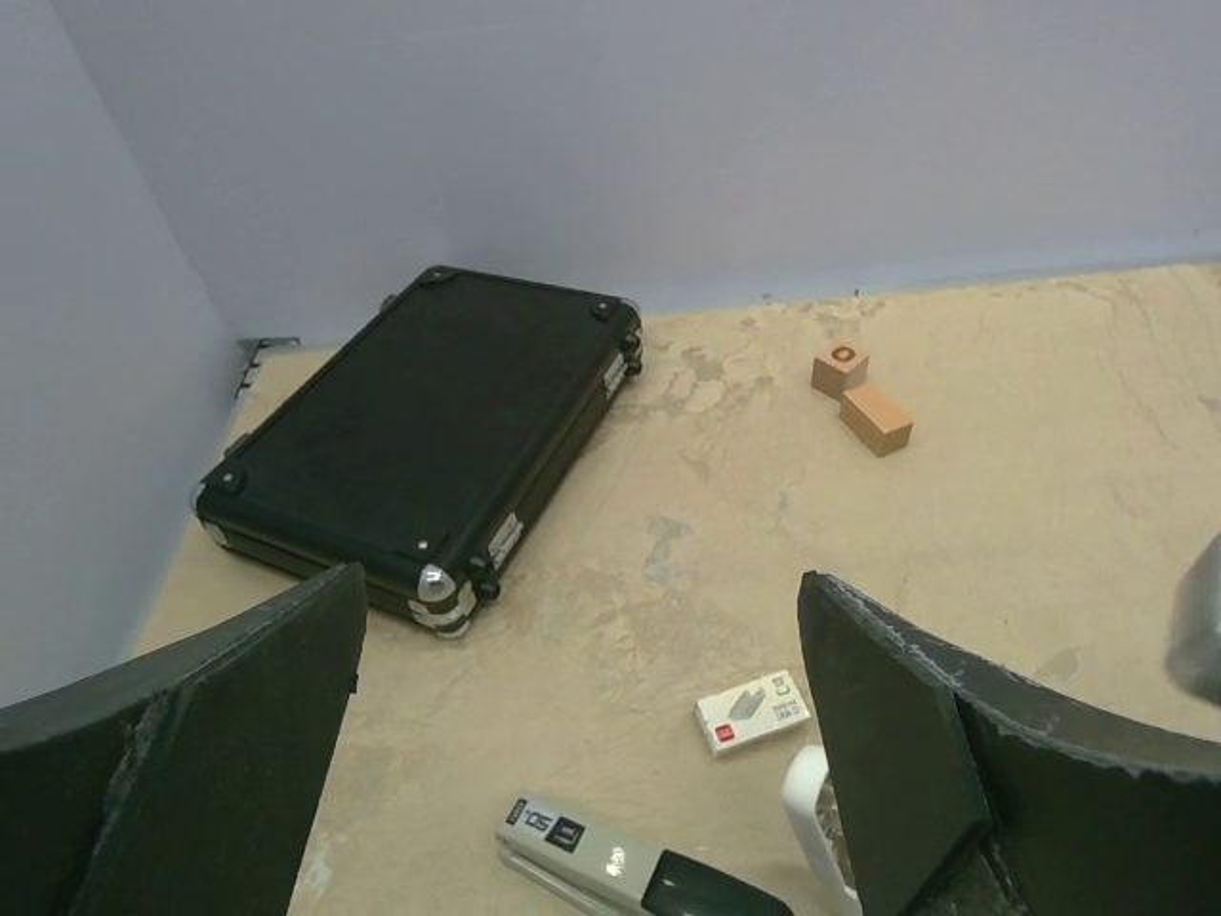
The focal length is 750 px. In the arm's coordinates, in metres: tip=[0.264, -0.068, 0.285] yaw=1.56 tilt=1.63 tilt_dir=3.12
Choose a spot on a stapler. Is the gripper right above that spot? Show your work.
Stapler: pixel (607, 873)
Going straight down, the gripper lands at: (653, 901)
Gap right in the image ≈ -0.019 m
Gap up in the image ≈ 0.014 m
Image right, in the arm's axes = (cos(yaw), sin(yaw)) = (cos(1.56), sin(1.56)) = (0.011, 1.000)
Image up, in the arm's axes = (-sin(yaw), cos(yaw)) = (-1.000, 0.011)
Move = gap right × image right + gap up × image up = -0.019 × (0.011, 1.000) + 0.014 × (-1.000, 0.011) = (-0.014, -0.019) m
Goal = tip + move = (0.264, -0.068) + (-0.014, -0.019) = (0.250, -0.087) m
Length of the move = √((-0.014)² + (-0.019)²) = 0.024 m
Lined up (within 0.02 m)? 0.024 ≥ 0.02, so no
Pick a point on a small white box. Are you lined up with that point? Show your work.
Small white box: pixel (760, 707)
Going straight down, the gripper lands at: (653, 901)
Gap right in the image ≈ 0.059 m
Gap up in the image ≈ 0.100 m
Image right, in the arm's axes = (cos(yaw), sin(yaw)) = (cos(1.56), sin(1.56)) = (0.011, 1.000)
Image up, in the arm's axes = (-sin(yaw), cos(yaw)) = (-1.000, 0.011)
Move = gap right × image right + gap up × image up = 0.059 × (0.011, 1.000) + 0.100 × (-1.000, 0.011) = (-0.099, 0.060) m
Goal = tip + move = (0.264, -0.068) + (-0.099, 0.060) = (0.165, -0.008) m
Length of the move = √((-0.099)² + 0.060²) = 0.116 m
Lined up (within 0.02 m)? 0.116 ≥ 0.02, so no
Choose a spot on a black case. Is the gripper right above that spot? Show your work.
Black case: pixel (409, 466)
Going straight down, the gripper lands at: (653, 901)
Gap right in the image ≈ -0.147 m
Gap up in the image ≈ 0.251 m
Image right, in the arm's axes = (cos(yaw), sin(yaw)) = (cos(1.56), sin(1.56)) = (0.011, 1.000)
Image up, in the arm's axes = (-sin(yaw), cos(yaw)) = (-1.000, 0.011)
Move = gap right × image right + gap up × image up = -0.147 × (0.011, 1.000) + 0.251 × (-1.000, 0.011) = (-0.253, -0.144) m
Goal = tip + move = (0.264, -0.068) + (-0.253, -0.144) = (0.011, -0.212) m
Length of the move = √((-0.253)² + (-0.144)²) = 0.291 m
Lined up (within 0.02 m)? 0.291 ≥ 0.02, so no
